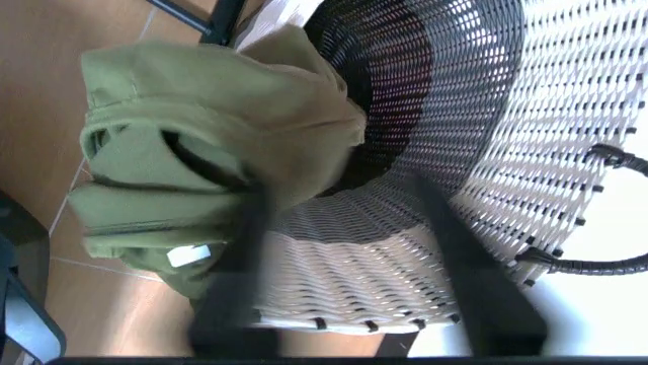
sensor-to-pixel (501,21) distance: 475 millimeters
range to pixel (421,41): 575 millimeters
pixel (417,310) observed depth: 273 millimeters
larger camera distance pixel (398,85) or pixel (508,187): Pixel (398,85)
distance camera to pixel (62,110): 480 millimeters
